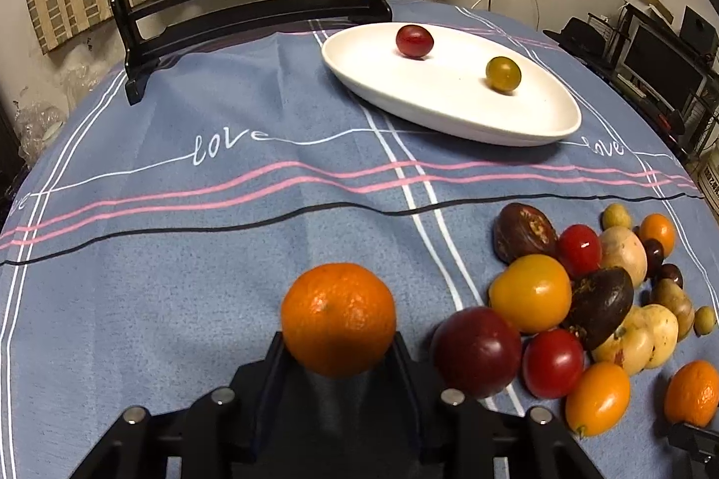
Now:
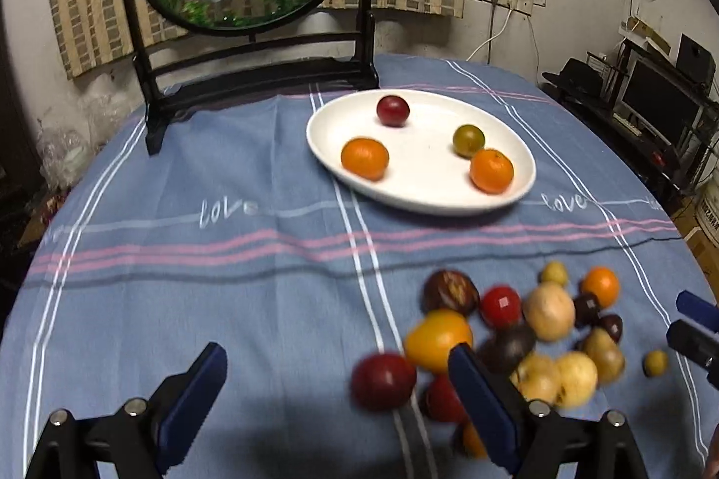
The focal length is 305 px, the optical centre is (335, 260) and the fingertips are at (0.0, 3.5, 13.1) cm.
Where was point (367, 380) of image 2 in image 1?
[465, 349]
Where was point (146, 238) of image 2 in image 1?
[124, 186]
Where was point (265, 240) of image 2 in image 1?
[285, 170]
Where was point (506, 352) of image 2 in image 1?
[606, 302]
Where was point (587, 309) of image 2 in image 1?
[653, 257]
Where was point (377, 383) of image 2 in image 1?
[482, 354]
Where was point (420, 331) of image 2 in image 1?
[509, 279]
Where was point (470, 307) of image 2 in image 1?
[553, 250]
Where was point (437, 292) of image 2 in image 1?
[515, 230]
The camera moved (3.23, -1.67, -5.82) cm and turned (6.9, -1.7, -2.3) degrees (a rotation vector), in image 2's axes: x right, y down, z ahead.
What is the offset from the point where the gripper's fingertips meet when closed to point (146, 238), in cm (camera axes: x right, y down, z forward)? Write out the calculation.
In image 1: (124, 186)
Lens distortion: too large to triangulate
Estimated depth ≈ 25.0 cm
Right of the camera ≈ -18.0 cm
Down from the camera ≈ -2.1 cm
From the fingertips = (right, down, depth) − fingertips = (-18.0, -2.1, 25.0) − (0.0, 3.5, 13.1) = (-18.0, -5.6, 11.9) cm
Between the fingers? no
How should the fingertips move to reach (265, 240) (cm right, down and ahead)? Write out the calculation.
In image 1: (285, 170)
Lens distortion: small
Without the rotation = (285, 170) rotated by (-6.9, 1.7, 2.3) degrees = (298, 207)
Shift in x = 298 − 265 = 33 px
Pixels from centre = 298 − 335 = -37 px
Depth = (focal length × move right − pixels from centre × move ahead) ÷ shift = (305 × 3.23 − (-37) × (-5.82)) ÷ 33 = (985.15 − 215.34) ÷ 33 = 769.81 ÷ 33 = 23.3 cm
Right of the camera = (x − centre x) × depth ÷ focal length = (265 − 335) × 23.3 ÷ 305 = -5.3 cm
Down from the camera = (y − centre y) × depth ÷ focal length = (240 − 260) × 23.3 ÷ 305 = -1.5 cm
From the fingertips = (right, down, depth) − fingertips = (-5.3, -1.5, 23.3) − (0.0, 3.5, 13.1) = (-5.3, -5.0, 10.2) cm
Between the fingers? no
